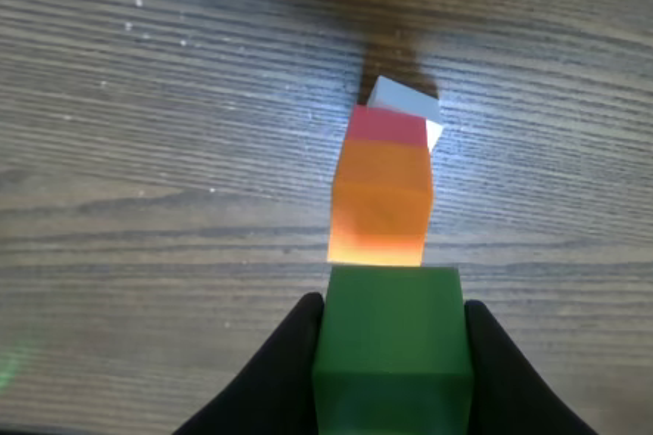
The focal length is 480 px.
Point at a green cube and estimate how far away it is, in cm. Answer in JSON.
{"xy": [394, 375], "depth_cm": 7.9}
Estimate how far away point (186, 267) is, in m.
0.237
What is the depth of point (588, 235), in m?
0.221
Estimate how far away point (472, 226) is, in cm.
22.1
